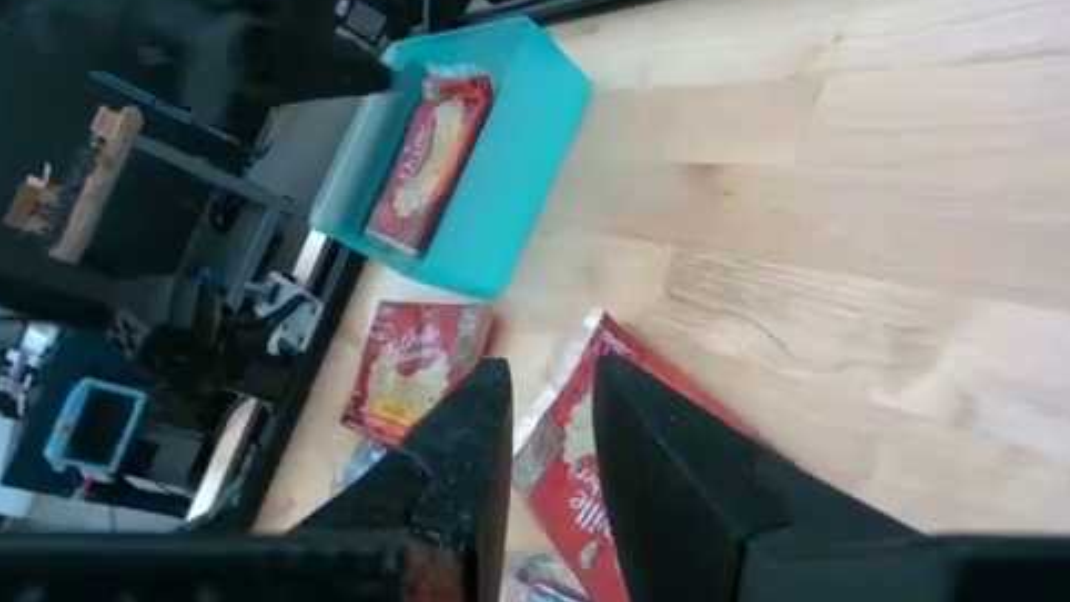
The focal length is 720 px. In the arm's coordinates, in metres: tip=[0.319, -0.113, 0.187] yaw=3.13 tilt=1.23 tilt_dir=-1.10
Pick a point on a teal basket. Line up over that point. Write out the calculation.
Teal basket: pixel (467, 265)
Where the gripper would land: (1065, 570)
Gap right in the image ≈ -0.232 m
Gap up in the image ≈ 0.221 m
Image right, in the arm's axes = (cos(yaw), sin(yaw)) = (cos(3.13), sin(3.13)) = (-1.000, 0.012)
Image up, in the arm's axes = (-sin(yaw), cos(yaw)) = (-0.012, -1.000)
Move = gap right × image right + gap up × image up = -0.232 × (-1.000, 0.012) + 0.221 × (-0.012, -1.000) = (0.229, -0.224) m
New position = tip + move = (0.319, -0.113) + (0.229, -0.224) = (0.548, -0.337) m
Length of the move = √(0.229² + (-0.224)²) = 0.320 m
Already lined up (within 0.02 m)? 0.320 ≥ 0.02, so no
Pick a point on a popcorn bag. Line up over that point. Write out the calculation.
Popcorn bag: pixel (422, 354)
Where the gripper would land: (1065, 570)
Gap right in the image ≈ -0.313 m
Gap up in the image ≈ 0.198 m
Image right, in the arm's axes = (cos(yaw), sin(yaw)) = (cos(3.13), sin(3.13)) = (-1.000, 0.012)
Image up, in the arm's axes = (-sin(yaw), cos(yaw)) = (-0.012, -1.000)
Move = gap right × image right + gap up × image up = -0.313 × (-1.000, 0.012) + 0.198 × (-0.012, -1.000) = (0.311, -0.202) m
New position = tip + move = (0.319, -0.113) + (0.311, -0.202) = (0.630, -0.315) m
Length of the move = √(0.311² + (-0.202)²) = 0.371 m
Already lined up (within 0.02 m)? 0.371 ≥ 0.02, so no
